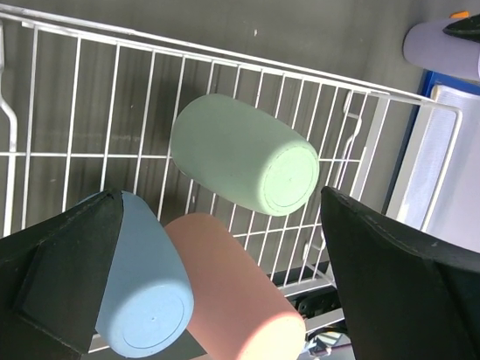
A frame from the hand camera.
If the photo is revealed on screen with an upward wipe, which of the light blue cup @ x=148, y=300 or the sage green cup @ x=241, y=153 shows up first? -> the light blue cup
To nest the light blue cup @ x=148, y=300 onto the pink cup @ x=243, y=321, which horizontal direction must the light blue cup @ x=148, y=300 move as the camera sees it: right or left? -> right
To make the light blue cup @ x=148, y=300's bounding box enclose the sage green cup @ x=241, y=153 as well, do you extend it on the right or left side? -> right
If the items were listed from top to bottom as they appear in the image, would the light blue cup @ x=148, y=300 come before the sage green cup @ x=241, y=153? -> no
